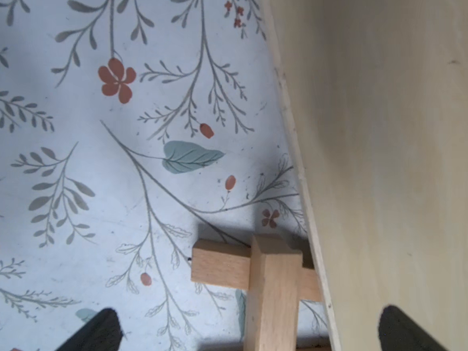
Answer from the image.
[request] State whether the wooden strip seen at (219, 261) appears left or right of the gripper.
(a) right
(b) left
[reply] b
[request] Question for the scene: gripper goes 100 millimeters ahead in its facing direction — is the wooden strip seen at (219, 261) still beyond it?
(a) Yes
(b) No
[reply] b
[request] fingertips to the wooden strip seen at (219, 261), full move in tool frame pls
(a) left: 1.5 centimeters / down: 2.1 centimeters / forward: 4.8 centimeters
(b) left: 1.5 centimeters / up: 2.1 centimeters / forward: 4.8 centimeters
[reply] a
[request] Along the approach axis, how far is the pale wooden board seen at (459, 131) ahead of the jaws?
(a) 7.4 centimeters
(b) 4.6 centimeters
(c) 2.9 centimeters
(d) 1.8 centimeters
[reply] a
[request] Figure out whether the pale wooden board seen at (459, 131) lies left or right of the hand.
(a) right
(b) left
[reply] a
